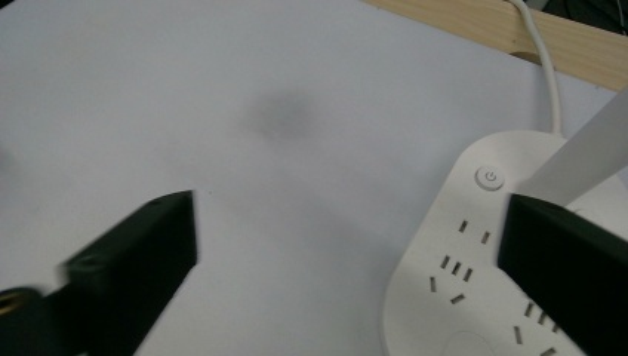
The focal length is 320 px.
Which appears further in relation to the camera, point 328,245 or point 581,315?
point 328,245

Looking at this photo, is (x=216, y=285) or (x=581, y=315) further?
(x=216, y=285)

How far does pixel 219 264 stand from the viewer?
0.222 meters

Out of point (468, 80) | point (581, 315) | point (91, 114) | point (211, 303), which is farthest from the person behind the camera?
point (91, 114)

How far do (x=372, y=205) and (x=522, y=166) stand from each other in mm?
96

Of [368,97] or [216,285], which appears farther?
[368,97]

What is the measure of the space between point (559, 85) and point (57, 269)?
1.349 ft

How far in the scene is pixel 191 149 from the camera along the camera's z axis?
27.1cm

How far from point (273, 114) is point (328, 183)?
0.082 meters

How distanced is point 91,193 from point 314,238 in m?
0.190

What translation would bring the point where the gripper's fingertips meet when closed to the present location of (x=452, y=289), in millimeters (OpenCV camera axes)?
(65, 53, 57)

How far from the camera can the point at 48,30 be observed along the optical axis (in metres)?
0.376

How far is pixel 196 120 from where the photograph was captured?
11.20 inches

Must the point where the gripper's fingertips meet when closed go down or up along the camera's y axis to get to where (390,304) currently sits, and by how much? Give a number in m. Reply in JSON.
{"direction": "down", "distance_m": 0.061}

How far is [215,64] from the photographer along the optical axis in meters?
0.315

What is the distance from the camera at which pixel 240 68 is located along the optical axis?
1.008 ft

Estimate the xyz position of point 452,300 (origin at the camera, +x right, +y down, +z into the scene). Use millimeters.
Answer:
(72, 64, 167)

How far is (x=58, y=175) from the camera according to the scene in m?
0.275

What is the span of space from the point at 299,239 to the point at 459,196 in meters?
0.107

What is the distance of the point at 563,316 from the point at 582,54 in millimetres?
314

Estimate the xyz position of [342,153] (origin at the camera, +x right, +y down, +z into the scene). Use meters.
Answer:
(0.023, -0.019, 0.251)

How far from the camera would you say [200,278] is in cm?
21.9

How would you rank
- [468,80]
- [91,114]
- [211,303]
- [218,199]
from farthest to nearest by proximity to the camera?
[91,114] > [468,80] > [218,199] > [211,303]

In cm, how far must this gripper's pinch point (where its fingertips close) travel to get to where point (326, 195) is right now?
12.4

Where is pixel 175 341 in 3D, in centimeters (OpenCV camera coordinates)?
(-8.7, 10.4, 20.2)

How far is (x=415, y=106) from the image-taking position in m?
0.263

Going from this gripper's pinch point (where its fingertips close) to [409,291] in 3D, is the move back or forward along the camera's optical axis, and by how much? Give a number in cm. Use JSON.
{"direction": "forward", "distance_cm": 6.0}
